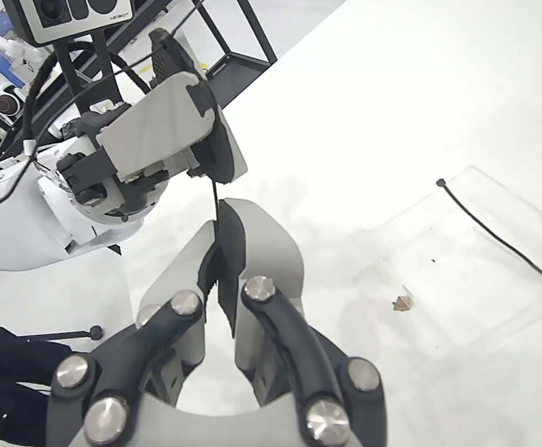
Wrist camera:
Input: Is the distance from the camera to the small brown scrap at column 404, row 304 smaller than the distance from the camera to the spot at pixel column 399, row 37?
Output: yes
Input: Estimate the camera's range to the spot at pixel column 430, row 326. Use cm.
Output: around 22.5 cm
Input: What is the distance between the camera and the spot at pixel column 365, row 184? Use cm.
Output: around 30.5 cm
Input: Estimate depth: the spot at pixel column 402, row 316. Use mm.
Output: around 235 mm
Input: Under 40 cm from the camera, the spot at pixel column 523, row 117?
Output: yes
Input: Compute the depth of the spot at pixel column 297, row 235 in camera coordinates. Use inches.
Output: around 12.2 in
